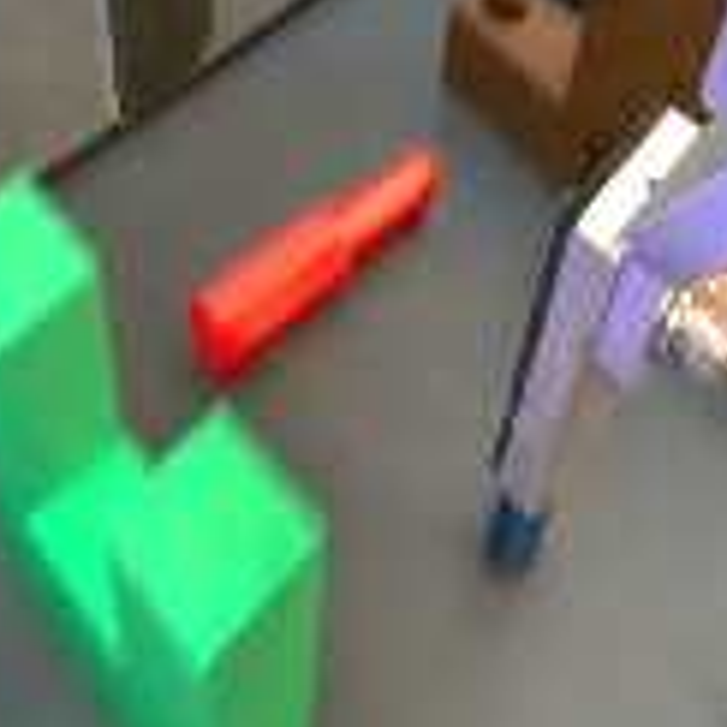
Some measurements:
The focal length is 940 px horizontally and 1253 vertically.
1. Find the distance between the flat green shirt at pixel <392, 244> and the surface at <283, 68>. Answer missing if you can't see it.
missing
2. So is the surface at <515, 247> further from the camera than 20cm, would you say? Write 1 for yes and 0 for no.
1
3. Is a thin red stick in the frame? Write 1 for yes and 0 for no.
1
